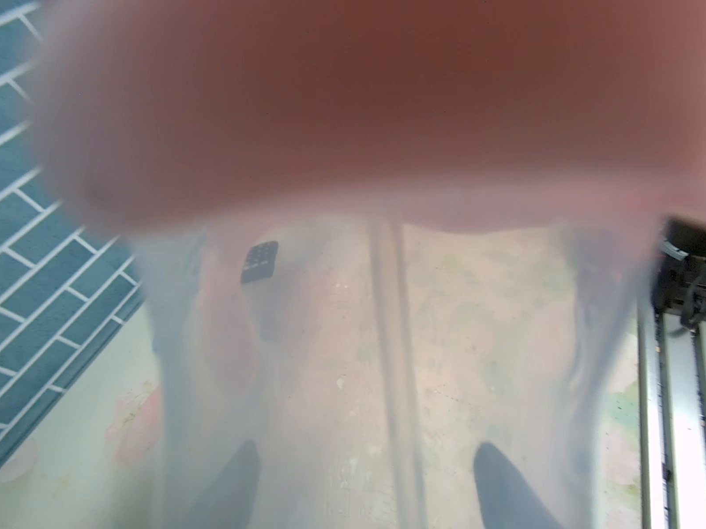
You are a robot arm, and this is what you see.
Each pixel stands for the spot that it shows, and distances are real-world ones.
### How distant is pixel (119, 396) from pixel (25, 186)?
29.1 cm

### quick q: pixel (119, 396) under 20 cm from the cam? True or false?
False

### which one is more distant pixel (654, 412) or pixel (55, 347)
Pixel (55, 347)

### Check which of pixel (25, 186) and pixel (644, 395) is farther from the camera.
Pixel (25, 186)

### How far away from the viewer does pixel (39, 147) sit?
42.0 cm

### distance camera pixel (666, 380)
28.8 cm

